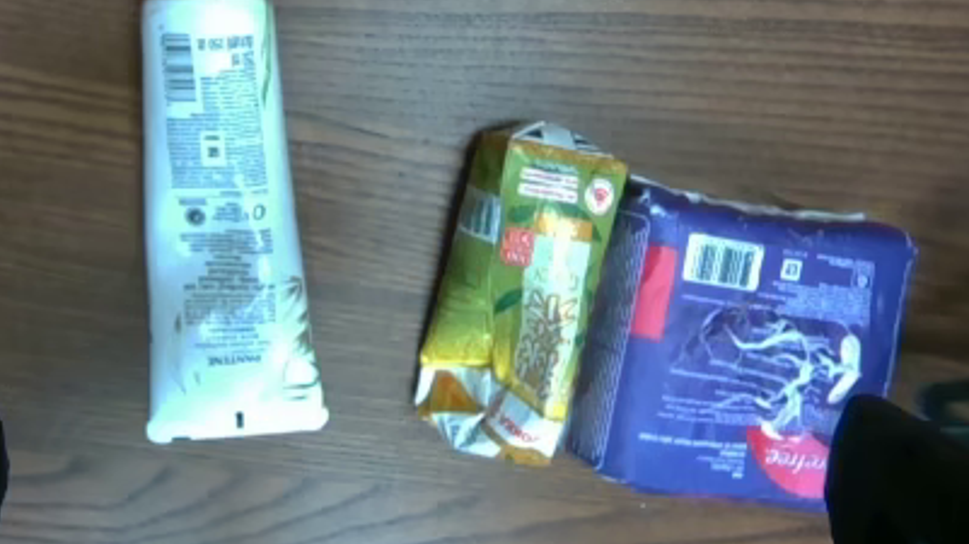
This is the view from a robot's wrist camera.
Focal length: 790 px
Q1. left or right of the jaws: the white tube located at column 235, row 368
A1. left

Q2. Figure out whether the purple packet lies left or right of the hand.
A2. right

Q3. how far is the white tube in front of gripper along the direction its pointing
Give it in cm.
A3. roughly 18 cm

